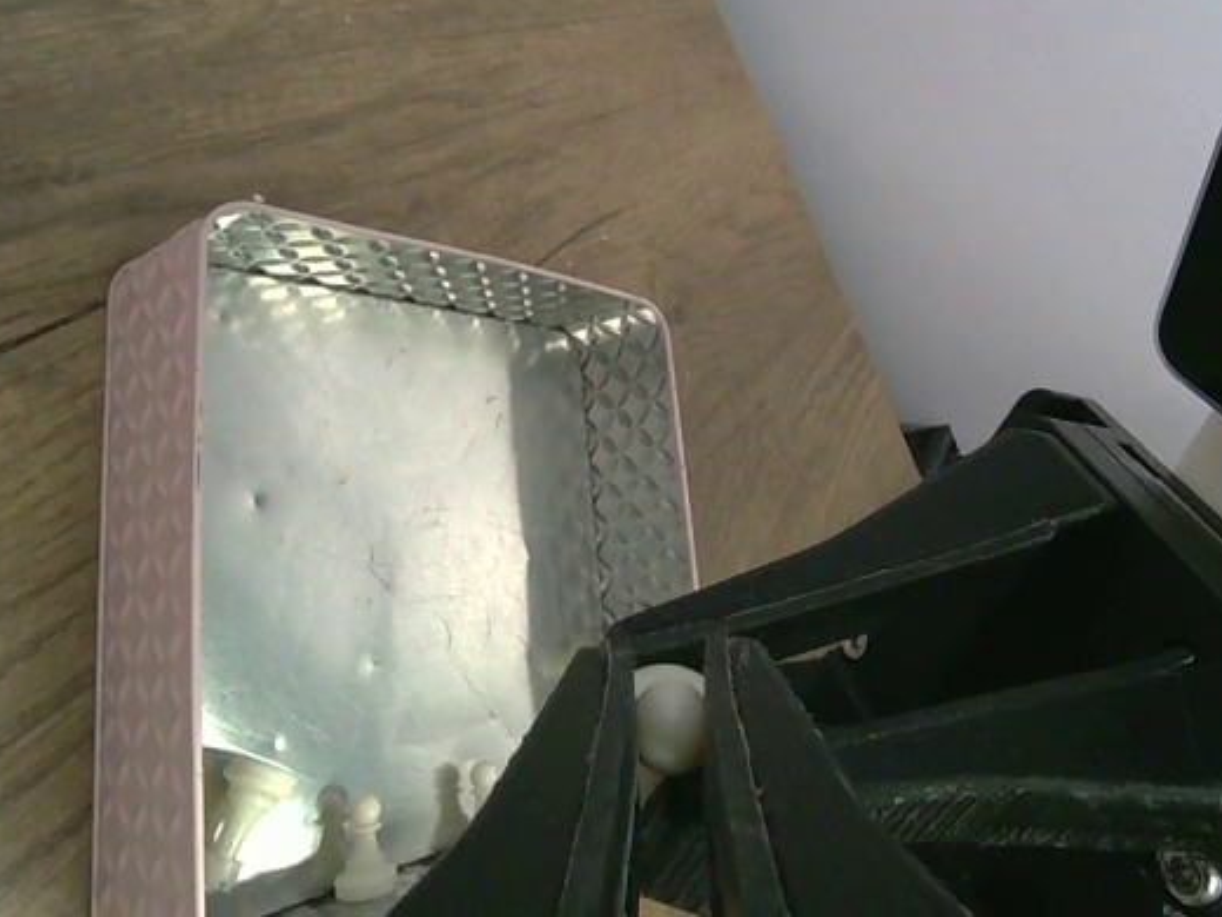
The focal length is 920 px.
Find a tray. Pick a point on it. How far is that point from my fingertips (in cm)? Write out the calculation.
Where the fingertips would meet: at (671, 695), depth ≈ 9.5 cm
Tray: at (391, 487), depth ≈ 28.5 cm
Ahead = object depth - fingertip depth = 28.5 - 9.5 = 19.0 cm
Right of the fingertips ≈ -8.6 cm
Down from the fingertips ≈ 0.5 cm
Straight-line distance = √(ahead² + right² + down²) = √(19.0² + (-8.6)² + 0.5²) = 20.9 cm
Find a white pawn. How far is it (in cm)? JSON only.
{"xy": [365, 880], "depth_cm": 24.7}
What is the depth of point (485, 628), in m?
0.301
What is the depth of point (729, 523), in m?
0.424
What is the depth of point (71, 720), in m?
0.209
